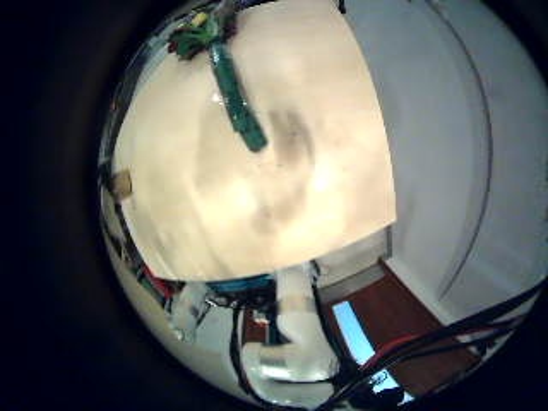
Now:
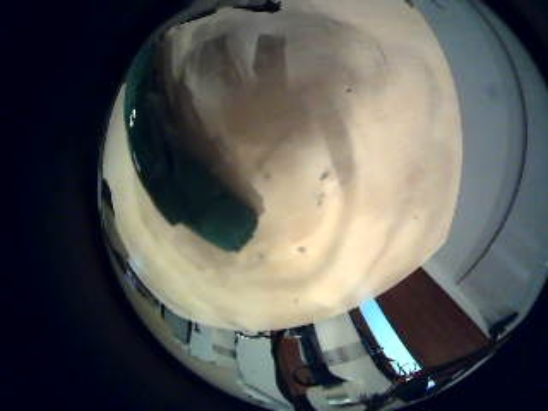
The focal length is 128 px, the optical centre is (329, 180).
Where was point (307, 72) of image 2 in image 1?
[293, 103]
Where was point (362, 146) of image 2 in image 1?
[308, 127]
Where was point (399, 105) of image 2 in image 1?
[327, 114]
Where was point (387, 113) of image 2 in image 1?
[320, 117]
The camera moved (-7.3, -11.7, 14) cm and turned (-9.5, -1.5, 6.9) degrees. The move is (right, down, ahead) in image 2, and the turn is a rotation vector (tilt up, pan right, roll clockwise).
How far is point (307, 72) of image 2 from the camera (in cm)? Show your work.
Same point in image 1: (293, 103)
Lens distortion: too large to triangulate
Estimated depth ≈ 6.2 cm
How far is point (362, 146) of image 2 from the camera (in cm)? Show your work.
Same point in image 1: (308, 127)
Lens distortion: small
Without the rotation = (308, 127) rotated by (9.5, 1.5, -6.9) degrees = (302, 104)
Parallax in x = 302 - 362 = -60 px
Pixels from centre = 302 - 329 = -27 px
Depth = (focal length · move right - pixels from centre · move ahead) / parallax = (128 · (-7.3) - (-27) · 14) / (-60) = (-934.4 - (-378)) / (-60) = -556.4 / (-60) = 9.3 cm
